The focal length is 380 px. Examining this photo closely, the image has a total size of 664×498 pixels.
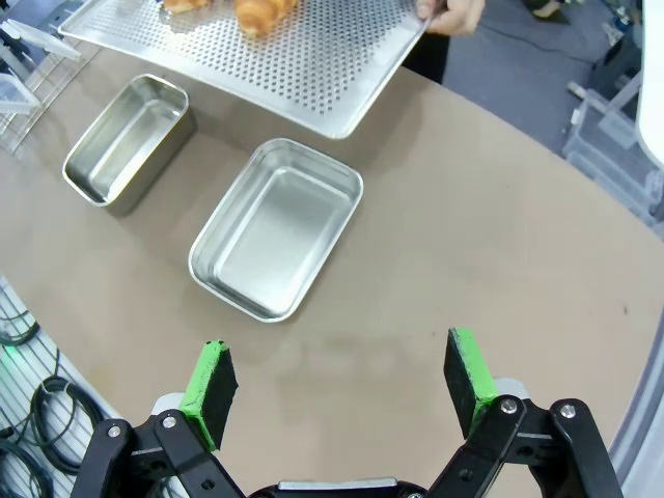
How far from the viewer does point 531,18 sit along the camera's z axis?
1.682m

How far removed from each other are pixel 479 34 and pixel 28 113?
196.1 centimetres

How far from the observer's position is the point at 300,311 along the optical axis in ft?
1.333

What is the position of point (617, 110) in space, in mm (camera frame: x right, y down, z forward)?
(1368, -699, 1331)

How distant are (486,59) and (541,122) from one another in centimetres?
42.1

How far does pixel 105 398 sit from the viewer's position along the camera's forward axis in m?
0.381

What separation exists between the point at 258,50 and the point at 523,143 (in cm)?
36.3

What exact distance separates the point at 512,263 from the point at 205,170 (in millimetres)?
395

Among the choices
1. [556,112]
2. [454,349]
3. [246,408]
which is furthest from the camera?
[556,112]

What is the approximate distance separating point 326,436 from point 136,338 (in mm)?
249

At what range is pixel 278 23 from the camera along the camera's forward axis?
0.327 m

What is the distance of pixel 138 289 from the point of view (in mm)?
416

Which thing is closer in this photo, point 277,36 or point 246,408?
point 277,36

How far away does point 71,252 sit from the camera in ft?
1.410

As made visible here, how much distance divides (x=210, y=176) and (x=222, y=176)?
0.056ft

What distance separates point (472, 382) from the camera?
0.336ft

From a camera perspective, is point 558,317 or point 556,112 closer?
point 558,317

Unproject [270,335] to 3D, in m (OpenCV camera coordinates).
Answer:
(-0.068, 0.087, 0.400)

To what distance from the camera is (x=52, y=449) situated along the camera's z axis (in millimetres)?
457

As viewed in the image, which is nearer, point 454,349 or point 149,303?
point 454,349

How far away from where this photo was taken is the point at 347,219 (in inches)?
15.95

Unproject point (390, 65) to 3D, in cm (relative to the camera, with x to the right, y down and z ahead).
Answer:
(5.3, -17.3, 30.9)

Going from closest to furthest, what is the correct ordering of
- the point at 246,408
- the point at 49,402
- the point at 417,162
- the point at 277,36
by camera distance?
1. the point at 277,36
2. the point at 246,408
3. the point at 417,162
4. the point at 49,402
